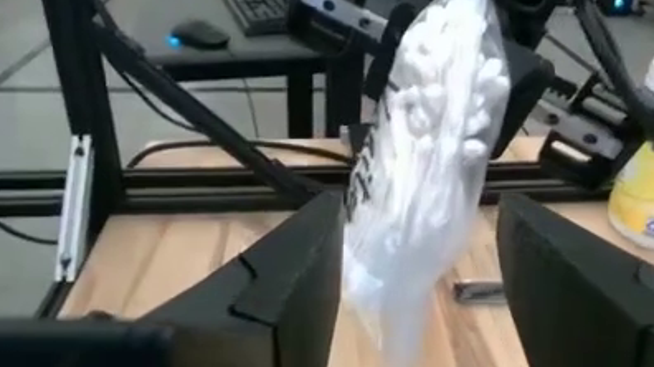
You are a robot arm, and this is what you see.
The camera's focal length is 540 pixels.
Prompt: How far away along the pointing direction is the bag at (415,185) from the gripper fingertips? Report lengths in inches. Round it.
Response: Around 1 inch.

